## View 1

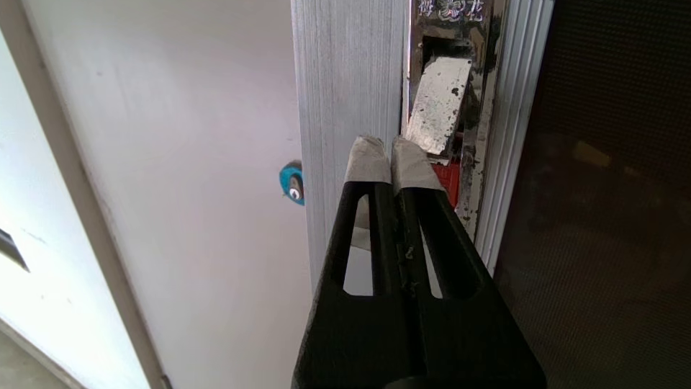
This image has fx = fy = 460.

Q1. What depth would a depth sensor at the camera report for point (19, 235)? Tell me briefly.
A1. Point (19, 235) sits about 1157 millimetres away.

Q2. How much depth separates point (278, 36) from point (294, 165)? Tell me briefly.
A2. 77 millimetres more distance.

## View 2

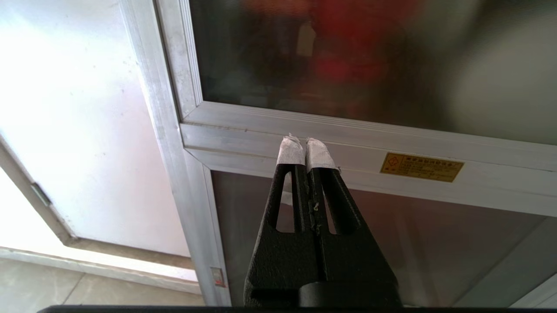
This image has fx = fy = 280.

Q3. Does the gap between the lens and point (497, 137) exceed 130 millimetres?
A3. Yes.

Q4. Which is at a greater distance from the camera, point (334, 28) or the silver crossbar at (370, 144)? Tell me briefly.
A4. That's the silver crossbar at (370, 144).

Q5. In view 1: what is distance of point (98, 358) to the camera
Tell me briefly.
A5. Point (98, 358) sits about 1310 millimetres away.

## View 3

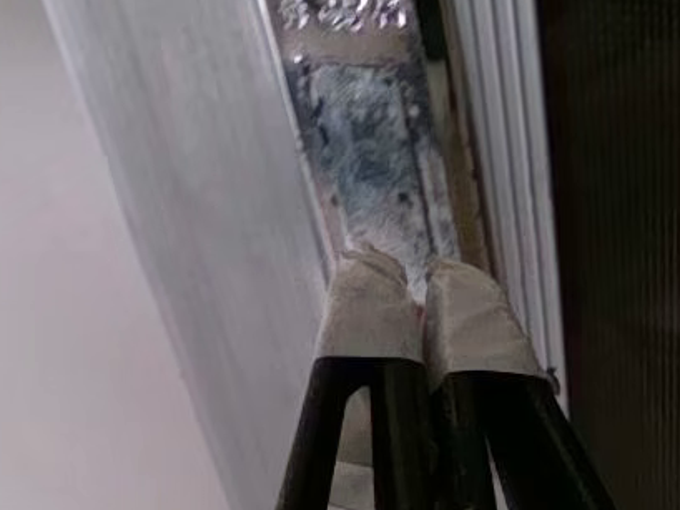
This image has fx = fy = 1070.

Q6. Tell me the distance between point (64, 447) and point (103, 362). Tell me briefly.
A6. Looks like 130 millimetres.

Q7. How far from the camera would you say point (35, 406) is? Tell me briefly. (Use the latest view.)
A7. Estimated at 754 millimetres.

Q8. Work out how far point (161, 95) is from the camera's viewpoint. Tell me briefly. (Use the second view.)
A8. Estimated at 340 millimetres.

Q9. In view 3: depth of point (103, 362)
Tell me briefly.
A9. Roughly 671 millimetres.

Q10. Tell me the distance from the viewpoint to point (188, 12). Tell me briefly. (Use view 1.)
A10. Depth: 504 millimetres.

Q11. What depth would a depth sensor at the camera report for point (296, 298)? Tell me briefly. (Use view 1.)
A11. Approximately 663 millimetres.

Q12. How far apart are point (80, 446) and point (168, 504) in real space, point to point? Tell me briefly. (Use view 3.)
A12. roughly 78 millimetres

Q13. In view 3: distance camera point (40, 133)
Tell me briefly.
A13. That's 571 millimetres.

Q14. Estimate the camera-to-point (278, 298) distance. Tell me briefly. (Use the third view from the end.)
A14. It's 690 millimetres away.

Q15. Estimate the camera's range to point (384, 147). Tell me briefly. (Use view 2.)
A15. It's roughly 345 millimetres from the lens.

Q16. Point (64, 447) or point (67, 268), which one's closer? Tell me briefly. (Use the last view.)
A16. Point (67, 268) is nearer.

